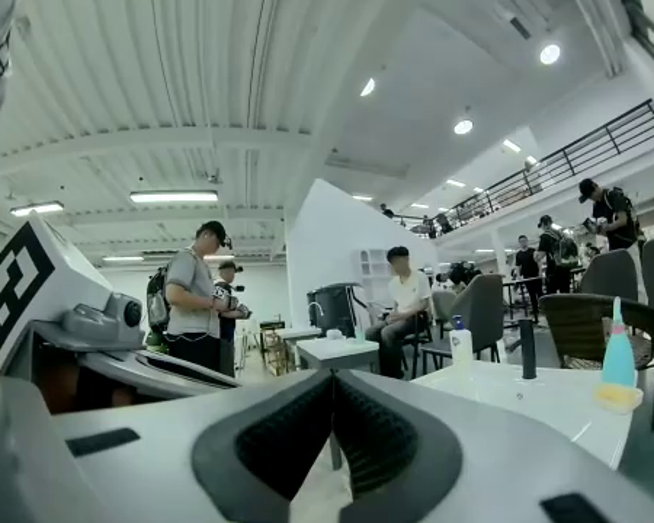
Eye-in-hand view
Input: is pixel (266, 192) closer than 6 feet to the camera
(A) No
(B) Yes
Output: A
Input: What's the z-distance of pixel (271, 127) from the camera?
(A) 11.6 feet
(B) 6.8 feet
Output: B
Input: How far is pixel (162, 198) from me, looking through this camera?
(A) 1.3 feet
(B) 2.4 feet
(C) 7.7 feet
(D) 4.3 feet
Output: C
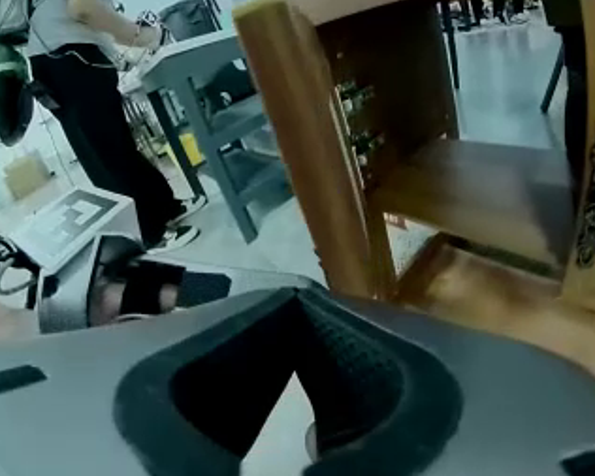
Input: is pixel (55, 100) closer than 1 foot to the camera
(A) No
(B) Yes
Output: A
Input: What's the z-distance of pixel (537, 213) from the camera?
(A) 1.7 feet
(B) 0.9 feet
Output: B
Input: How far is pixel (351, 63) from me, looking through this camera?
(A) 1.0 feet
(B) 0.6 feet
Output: A
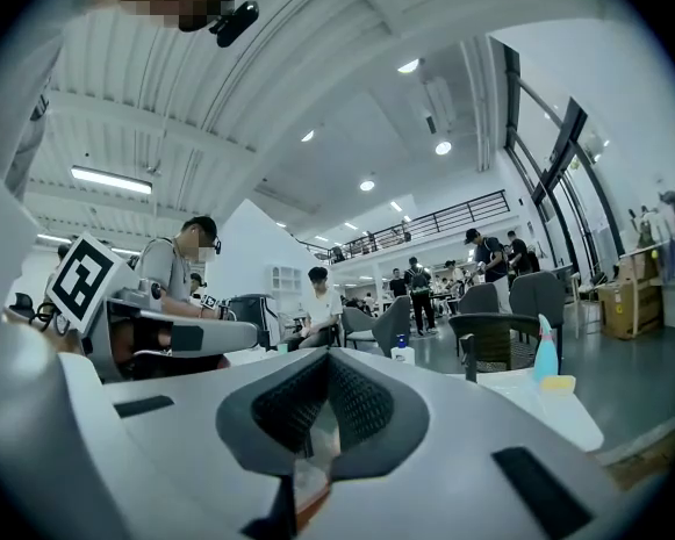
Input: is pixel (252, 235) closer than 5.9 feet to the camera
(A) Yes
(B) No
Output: B
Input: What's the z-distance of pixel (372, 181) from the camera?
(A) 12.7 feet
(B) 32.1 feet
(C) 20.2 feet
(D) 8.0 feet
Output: C
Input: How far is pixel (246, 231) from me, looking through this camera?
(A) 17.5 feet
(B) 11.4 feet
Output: B
